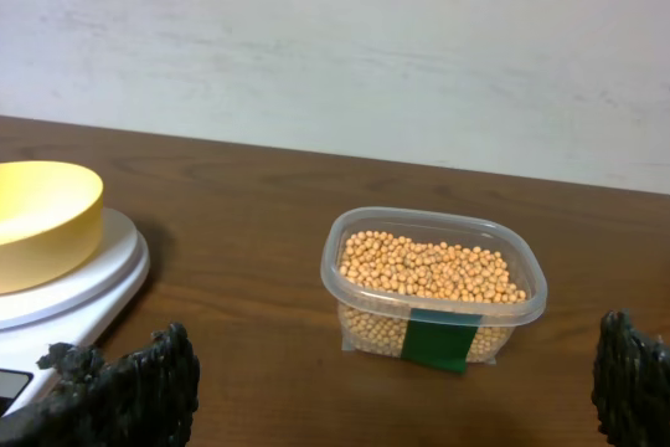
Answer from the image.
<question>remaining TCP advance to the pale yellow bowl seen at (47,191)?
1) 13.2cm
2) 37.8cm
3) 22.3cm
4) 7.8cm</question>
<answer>3) 22.3cm</answer>
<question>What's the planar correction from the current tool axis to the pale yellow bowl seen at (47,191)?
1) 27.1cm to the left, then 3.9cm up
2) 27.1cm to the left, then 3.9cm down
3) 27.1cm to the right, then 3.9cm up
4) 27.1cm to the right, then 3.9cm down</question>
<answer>2) 27.1cm to the left, then 3.9cm down</answer>
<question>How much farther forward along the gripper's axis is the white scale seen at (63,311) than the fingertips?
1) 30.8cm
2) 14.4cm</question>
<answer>2) 14.4cm</answer>
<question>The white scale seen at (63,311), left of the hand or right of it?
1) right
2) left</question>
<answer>2) left</answer>
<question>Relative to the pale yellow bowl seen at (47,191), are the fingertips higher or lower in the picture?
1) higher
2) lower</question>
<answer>2) lower</answer>
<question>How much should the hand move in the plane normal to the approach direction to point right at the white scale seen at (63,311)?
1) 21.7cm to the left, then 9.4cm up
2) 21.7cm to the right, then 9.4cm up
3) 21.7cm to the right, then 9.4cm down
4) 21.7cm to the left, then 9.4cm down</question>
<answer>4) 21.7cm to the left, then 9.4cm down</answer>
